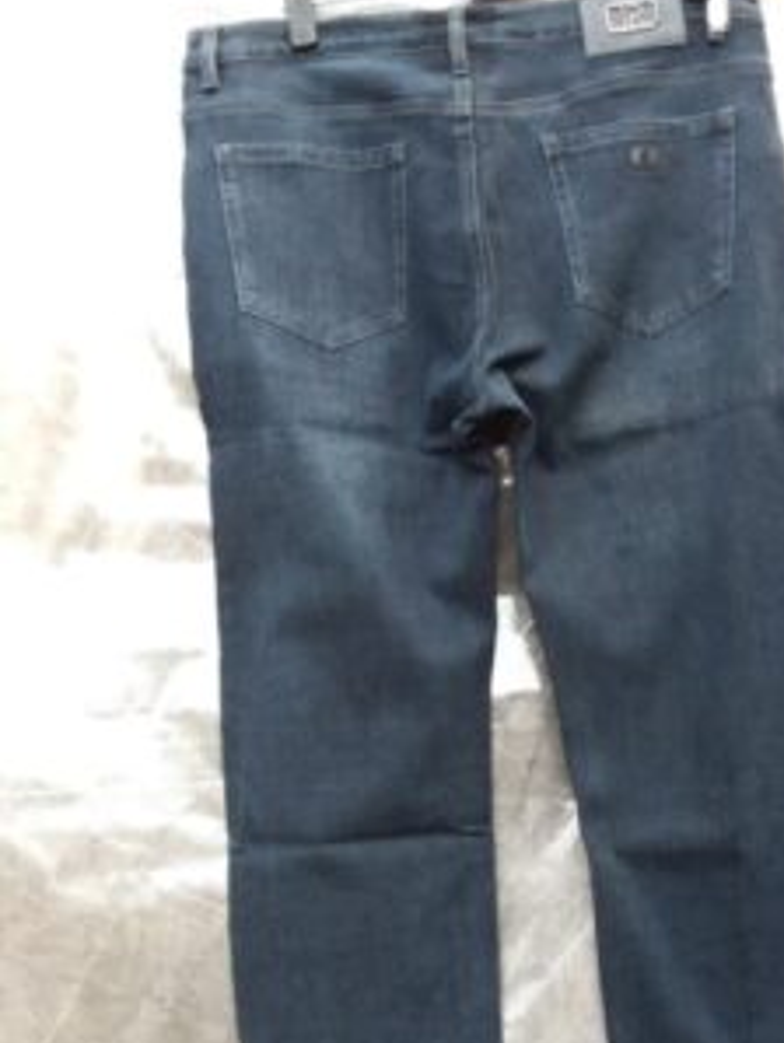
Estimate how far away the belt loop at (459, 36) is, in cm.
93.0
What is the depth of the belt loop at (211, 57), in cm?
94.0
